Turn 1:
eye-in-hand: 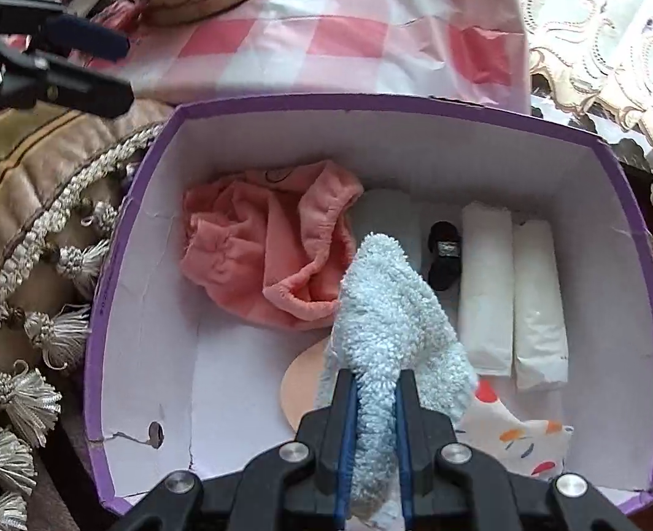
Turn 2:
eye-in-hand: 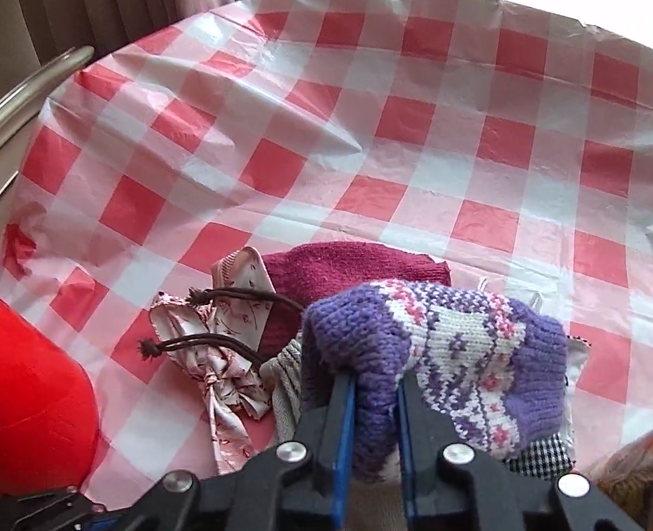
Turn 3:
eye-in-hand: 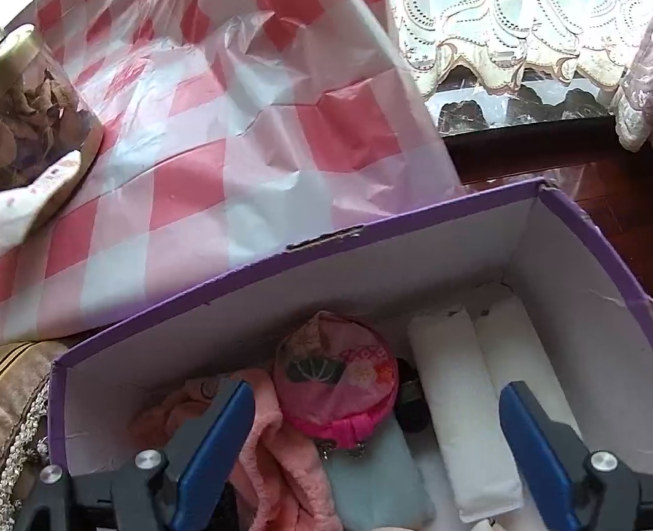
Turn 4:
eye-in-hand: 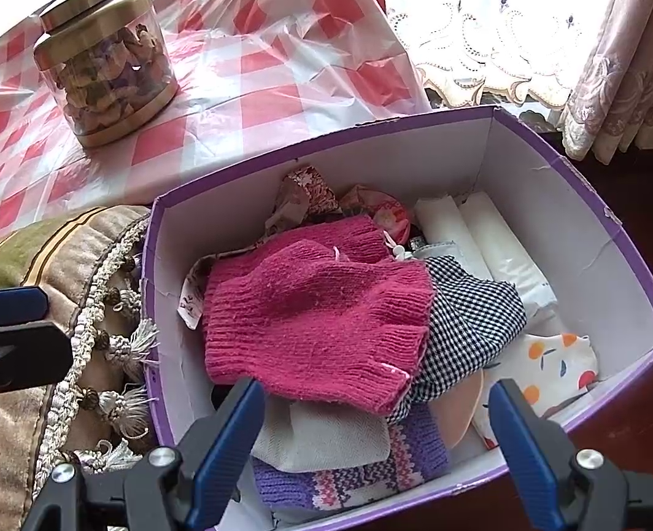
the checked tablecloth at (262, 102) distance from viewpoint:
33.4 cm
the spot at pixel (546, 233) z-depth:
28.6 cm
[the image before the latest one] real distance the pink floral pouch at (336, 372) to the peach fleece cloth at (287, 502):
9.1 cm
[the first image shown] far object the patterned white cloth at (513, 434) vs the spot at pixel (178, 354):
The spot at pixel (178, 354)
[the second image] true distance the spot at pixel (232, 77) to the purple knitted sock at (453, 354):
38.5 cm
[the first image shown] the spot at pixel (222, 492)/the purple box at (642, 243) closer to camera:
The spot at pixel (222, 492)
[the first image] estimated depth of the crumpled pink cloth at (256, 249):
26.4 cm
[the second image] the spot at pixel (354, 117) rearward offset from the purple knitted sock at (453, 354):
28.4 cm
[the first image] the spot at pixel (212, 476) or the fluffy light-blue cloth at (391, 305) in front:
The fluffy light-blue cloth at (391, 305)
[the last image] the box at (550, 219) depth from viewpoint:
27.7 cm
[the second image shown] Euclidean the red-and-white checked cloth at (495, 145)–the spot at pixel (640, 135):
16.8 cm
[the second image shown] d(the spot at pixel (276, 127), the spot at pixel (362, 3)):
20.7 cm
